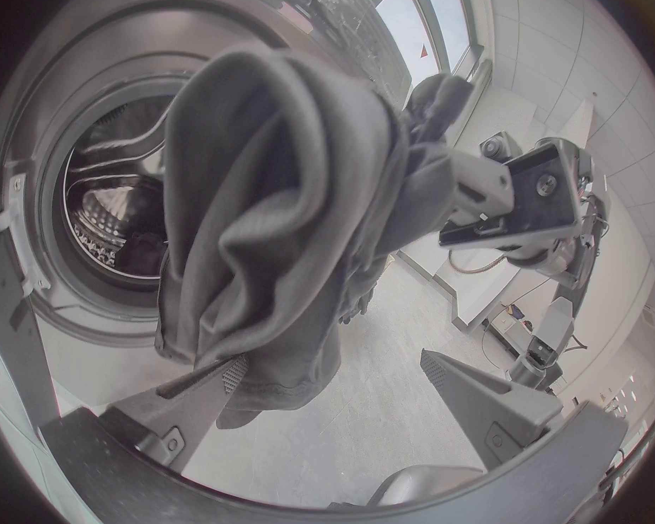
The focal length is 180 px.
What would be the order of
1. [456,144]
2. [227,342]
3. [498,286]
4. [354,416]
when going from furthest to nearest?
[456,144] → [498,286] → [354,416] → [227,342]

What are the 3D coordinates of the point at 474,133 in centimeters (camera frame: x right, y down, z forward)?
(178.8, -156.4, 155.6)

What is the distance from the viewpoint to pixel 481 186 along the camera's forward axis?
0.070m

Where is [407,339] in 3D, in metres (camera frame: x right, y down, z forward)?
(0.485, 0.474, 1.017)

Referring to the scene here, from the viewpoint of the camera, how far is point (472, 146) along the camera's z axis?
162.4 centimetres

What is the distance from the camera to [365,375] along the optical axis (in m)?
0.678

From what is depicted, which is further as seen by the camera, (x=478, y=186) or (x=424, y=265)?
(x=424, y=265)

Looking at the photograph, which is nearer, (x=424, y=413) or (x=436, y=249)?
(x=424, y=413)

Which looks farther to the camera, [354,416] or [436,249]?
[436,249]

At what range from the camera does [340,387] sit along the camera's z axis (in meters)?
0.589

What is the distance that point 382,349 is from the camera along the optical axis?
2.790 ft

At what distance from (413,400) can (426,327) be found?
0.711 m

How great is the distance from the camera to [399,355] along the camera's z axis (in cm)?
87.1

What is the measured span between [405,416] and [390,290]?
3.285 ft

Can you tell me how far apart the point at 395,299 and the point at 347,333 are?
2.265ft

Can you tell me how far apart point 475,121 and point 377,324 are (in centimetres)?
263.2

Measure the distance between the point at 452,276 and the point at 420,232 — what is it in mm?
2821

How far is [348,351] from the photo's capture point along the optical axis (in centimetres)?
75.1

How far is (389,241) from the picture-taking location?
0.237 feet

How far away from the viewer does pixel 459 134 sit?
62.23 inches

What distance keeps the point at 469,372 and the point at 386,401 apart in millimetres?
771

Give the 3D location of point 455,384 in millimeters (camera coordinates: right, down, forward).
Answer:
(56, 54, 61)

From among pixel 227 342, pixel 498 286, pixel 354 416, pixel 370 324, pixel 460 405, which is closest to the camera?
pixel 460 405
